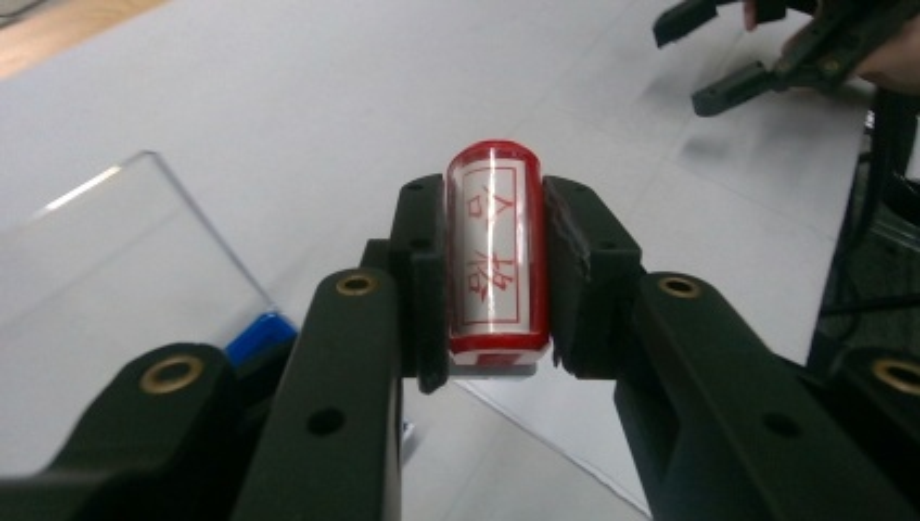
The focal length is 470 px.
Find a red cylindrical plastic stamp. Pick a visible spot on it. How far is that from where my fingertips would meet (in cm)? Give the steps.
Where the fingertips would meet: at (480, 240), depth: about 10.8 cm
Red cylindrical plastic stamp: at (495, 248), depth: about 10.1 cm
Forward = object depth - fingertip depth = 10.1 - 10.8 = -0.7 cm
Right of the fingertips: about 0.3 cm
Down from the fingertips: about 0.2 cm
Straight-line distance = sqrt(forward^2 + right^2 + down^2) = sqrt((-0.7)^2 + 0.3^2 + 0.2^2) = 0.8 cm
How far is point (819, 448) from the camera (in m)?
0.05
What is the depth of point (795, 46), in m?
0.27
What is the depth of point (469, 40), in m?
0.36
